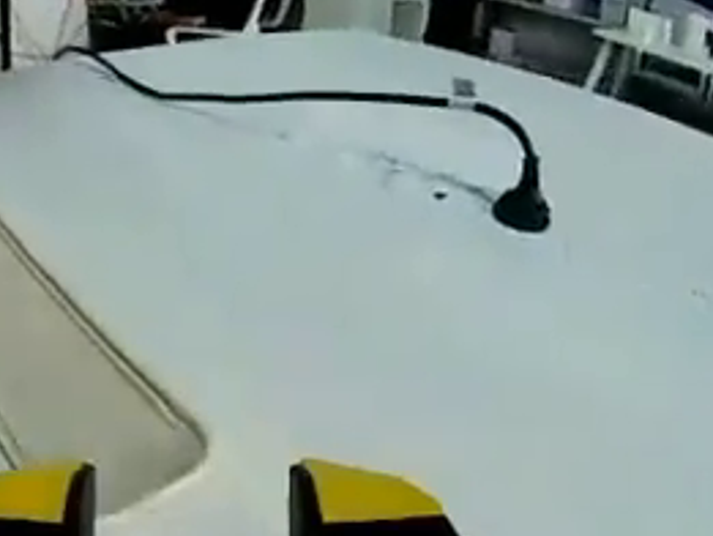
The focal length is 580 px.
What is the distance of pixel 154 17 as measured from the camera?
186.4 centimetres

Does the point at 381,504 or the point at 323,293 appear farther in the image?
the point at 323,293

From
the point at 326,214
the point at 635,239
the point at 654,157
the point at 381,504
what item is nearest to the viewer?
the point at 381,504

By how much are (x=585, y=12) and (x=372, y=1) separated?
228.6 centimetres

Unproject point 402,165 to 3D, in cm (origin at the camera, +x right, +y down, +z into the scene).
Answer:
(3.4, -7.1, 40.2)

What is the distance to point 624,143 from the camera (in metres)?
0.57

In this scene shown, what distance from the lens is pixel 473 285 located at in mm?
278

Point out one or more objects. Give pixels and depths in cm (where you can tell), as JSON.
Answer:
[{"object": "lid", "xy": [45, 359], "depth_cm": 18.2}, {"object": "black cable", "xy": [285, 97]}]

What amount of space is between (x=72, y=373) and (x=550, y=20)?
16.573ft

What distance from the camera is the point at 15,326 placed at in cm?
19.2

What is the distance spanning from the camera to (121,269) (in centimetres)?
24.0

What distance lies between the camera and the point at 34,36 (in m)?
1.52

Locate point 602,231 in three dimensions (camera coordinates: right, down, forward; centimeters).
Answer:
(16.6, -2.0, 35.9)

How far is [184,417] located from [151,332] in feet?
0.15

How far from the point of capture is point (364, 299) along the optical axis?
25.3 cm

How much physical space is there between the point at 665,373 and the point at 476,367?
0.324 ft

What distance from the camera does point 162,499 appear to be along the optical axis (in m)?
0.15

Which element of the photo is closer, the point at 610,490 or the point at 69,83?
the point at 610,490
